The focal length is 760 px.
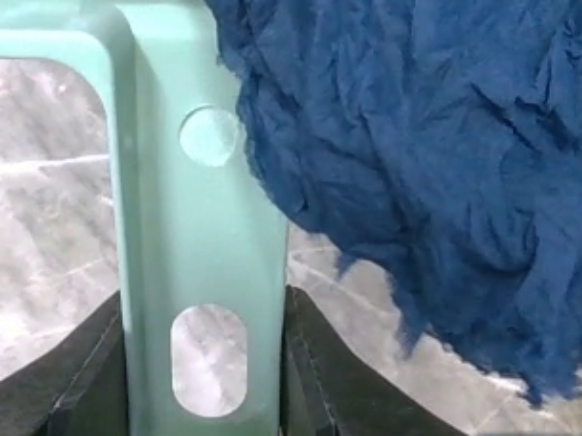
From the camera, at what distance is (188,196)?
0.111 meters

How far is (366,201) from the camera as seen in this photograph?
9.7 centimetres

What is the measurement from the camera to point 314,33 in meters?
0.094

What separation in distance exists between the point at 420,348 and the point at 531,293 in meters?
0.161

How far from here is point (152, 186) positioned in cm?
11.0

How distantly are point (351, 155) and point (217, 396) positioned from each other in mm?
167

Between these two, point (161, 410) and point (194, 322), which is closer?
point (161, 410)

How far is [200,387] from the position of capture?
0.244 meters

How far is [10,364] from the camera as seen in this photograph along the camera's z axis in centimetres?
23.7

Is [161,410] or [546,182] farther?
[161,410]

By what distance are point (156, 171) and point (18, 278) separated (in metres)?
0.144

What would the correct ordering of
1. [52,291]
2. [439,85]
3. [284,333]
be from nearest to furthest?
[439,85] < [284,333] < [52,291]

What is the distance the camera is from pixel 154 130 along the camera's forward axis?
0.350ft

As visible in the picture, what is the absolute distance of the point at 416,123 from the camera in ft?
0.310

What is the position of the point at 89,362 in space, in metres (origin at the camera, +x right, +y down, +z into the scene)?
(-0.028, 0.020, 0.102)

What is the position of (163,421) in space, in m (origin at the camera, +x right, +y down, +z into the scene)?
(-0.021, 0.034, 0.125)

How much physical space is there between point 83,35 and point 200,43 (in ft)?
0.055

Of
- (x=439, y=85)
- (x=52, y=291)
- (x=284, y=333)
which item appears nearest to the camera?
(x=439, y=85)

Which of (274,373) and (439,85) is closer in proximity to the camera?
(439,85)

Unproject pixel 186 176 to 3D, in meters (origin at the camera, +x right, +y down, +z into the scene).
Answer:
(-0.015, -0.006, 0.110)

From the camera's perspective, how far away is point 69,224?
23.3 cm

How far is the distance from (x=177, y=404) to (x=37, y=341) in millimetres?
127

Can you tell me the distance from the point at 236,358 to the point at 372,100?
0.537ft
